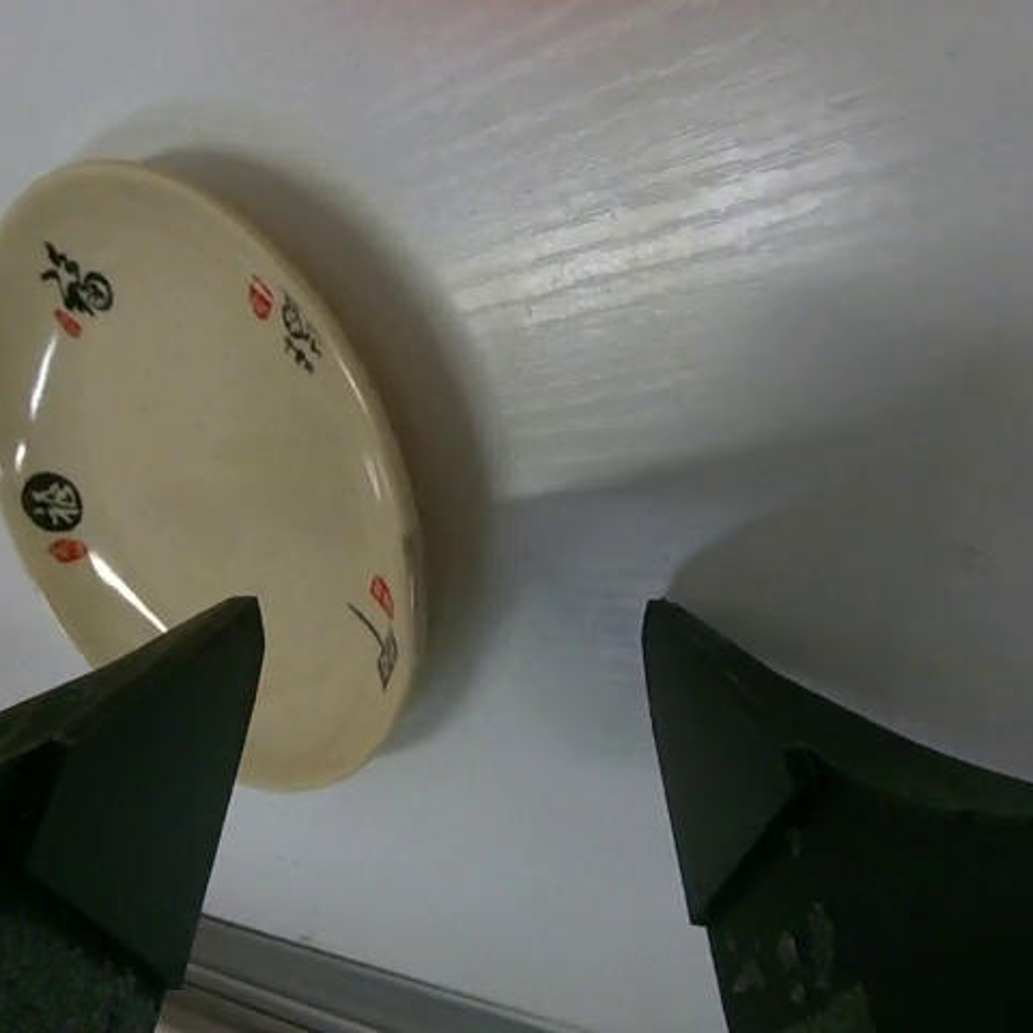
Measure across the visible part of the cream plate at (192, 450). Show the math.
Physical span ≈ 15.2 cm
Opposite edges: (49, 177), (347, 774)
Apparent span = √((347 - 49)² + (774 - 177)²) = 667 px
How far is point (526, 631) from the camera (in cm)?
17.6
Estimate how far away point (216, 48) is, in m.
0.170
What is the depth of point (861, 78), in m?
0.113
